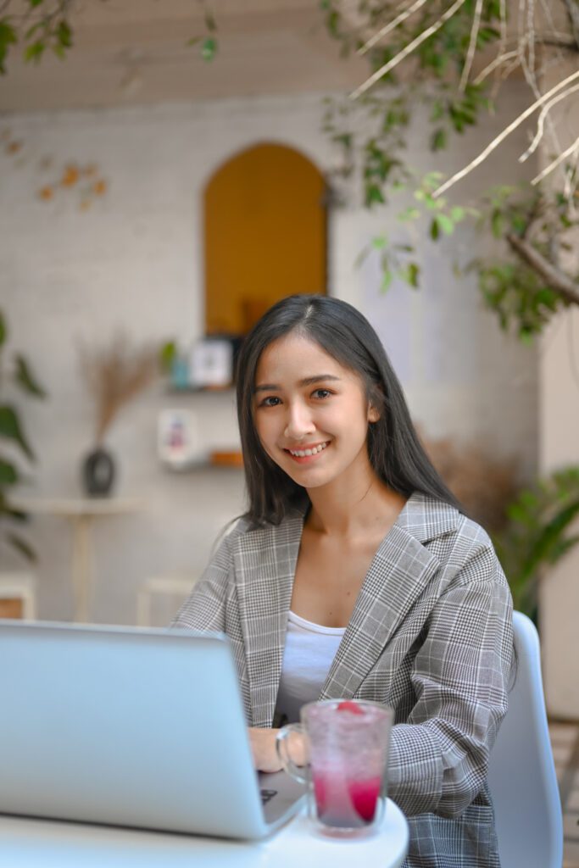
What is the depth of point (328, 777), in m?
0.931
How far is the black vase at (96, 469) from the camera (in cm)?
562.5
